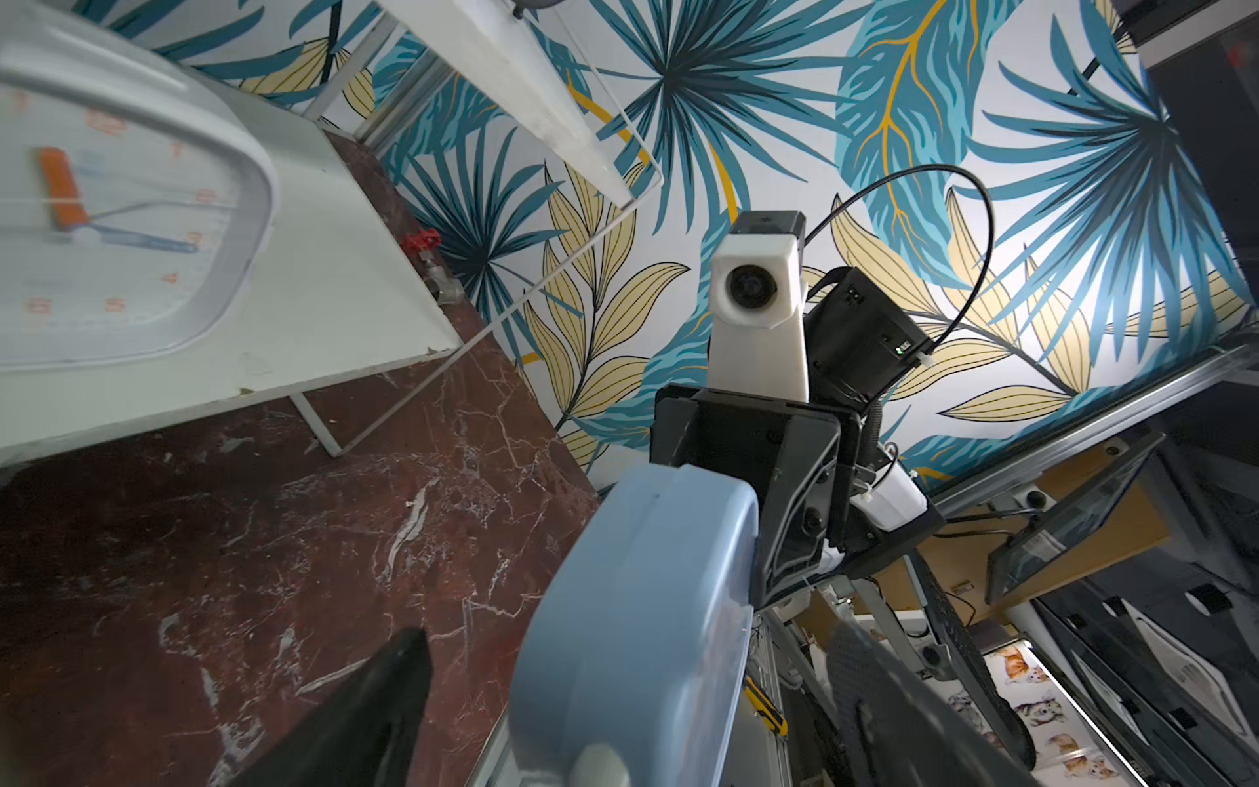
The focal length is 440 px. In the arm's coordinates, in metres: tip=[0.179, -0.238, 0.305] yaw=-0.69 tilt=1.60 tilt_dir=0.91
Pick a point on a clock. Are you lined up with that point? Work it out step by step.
Clock: at (138, 176)
Going straight down, the gripper lands at: (629, 641)
Offset right in the image: about -0.155 m
Offset up in the image: about 0.077 m
Image right, in the arm's axes = (cos(yaw), sin(yaw)) = (cos(-0.69), sin(-0.69)) = (0.771, -0.637)
Image up, in the arm's axes = (-sin(yaw), cos(yaw)) = (0.637, 0.771)
Move = offset right * image right + offset up * image up = -0.155 * (0.771, -0.637) + 0.077 * (0.637, 0.771) = (-0.070, 0.158) m
Goal = tip + move = (0.179, -0.238) + (-0.070, 0.158) = (0.109, -0.080) m
Distance to move = sqrt((-0.070)^2 + 0.158^2) = 0.173 m
Lined up (within 0.02 m)? 0.173 >= 0.02, so no
